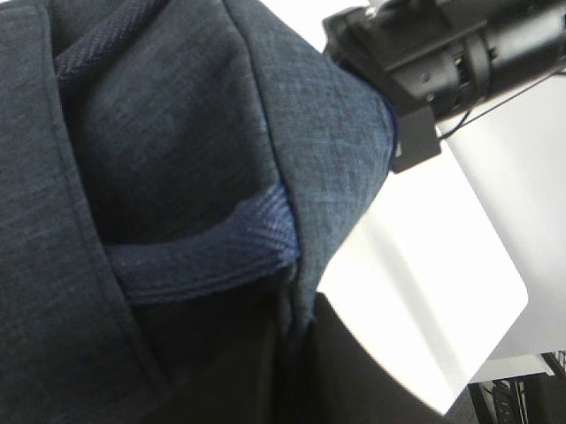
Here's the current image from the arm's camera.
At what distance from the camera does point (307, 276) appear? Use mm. About 97 mm from the camera.
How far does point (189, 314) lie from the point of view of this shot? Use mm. It's 108 mm away.
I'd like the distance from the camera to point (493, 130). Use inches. It's 24.9 in away.
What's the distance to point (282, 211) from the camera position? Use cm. Looks like 9.7 cm.
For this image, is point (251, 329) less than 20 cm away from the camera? Yep
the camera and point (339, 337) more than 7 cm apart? Yep
